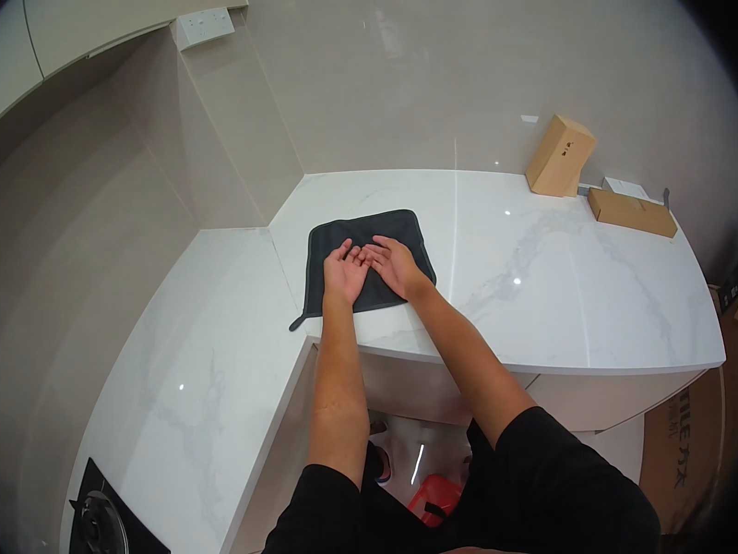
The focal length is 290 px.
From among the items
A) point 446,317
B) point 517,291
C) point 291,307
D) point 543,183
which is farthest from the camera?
point 543,183

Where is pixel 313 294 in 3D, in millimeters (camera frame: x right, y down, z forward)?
(-117, 37, 593)

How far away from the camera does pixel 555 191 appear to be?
638mm

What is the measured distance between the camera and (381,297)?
543 mm

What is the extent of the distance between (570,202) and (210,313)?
989 millimetres

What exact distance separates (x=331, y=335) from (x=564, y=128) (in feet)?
2.323

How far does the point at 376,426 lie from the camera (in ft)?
3.434

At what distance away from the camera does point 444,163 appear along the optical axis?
807mm

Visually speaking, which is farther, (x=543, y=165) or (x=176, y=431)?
(x=543, y=165)

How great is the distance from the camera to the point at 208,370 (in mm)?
509

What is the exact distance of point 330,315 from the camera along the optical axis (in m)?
0.485

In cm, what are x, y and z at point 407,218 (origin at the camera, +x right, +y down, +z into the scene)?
(9.5, -14.1, 68.0)

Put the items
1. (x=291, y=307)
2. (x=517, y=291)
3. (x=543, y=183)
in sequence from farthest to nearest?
1. (x=543, y=183)
2. (x=291, y=307)
3. (x=517, y=291)

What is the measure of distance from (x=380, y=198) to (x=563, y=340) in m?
0.573

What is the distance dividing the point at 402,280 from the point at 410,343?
114 mm

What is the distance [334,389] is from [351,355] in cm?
7.6

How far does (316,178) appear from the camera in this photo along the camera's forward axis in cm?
90.1

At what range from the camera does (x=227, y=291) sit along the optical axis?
64.3 centimetres

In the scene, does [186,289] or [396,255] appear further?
[186,289]

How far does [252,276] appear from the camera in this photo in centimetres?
66.1

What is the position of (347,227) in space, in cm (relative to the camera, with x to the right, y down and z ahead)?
(-5.3, -12.3, 70.3)

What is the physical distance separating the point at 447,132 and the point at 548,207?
15.96 inches
